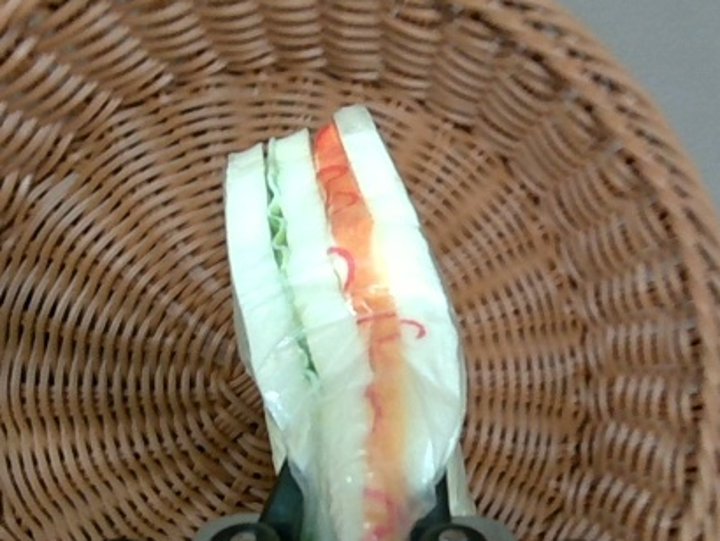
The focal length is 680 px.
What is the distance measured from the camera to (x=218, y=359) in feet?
0.80

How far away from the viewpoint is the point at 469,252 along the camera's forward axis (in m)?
0.24

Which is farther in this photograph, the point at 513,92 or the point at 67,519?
the point at 67,519

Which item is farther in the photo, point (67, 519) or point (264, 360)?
point (67, 519)

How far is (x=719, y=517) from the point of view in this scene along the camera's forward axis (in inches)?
8.01

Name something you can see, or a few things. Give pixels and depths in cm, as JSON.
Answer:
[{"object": "basket", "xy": [589, 278], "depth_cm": 24.0}, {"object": "wrapped sandwich", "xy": [345, 367], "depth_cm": 15.2}]

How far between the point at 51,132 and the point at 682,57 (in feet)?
0.77

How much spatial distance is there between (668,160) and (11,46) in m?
0.20

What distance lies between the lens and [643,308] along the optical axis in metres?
0.22

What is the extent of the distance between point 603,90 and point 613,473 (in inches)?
5.20

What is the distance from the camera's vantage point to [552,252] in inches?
9.77

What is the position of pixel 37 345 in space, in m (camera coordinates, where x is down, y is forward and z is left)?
(0.026, 0.244, 0.110)

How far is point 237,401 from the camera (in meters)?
0.24

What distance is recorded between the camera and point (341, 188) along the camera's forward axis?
0.17 metres

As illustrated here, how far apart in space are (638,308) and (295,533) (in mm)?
146

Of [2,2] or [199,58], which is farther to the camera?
[199,58]

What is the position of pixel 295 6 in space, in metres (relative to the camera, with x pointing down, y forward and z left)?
(-0.084, 0.218, 0.020)

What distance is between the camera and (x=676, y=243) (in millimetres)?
203
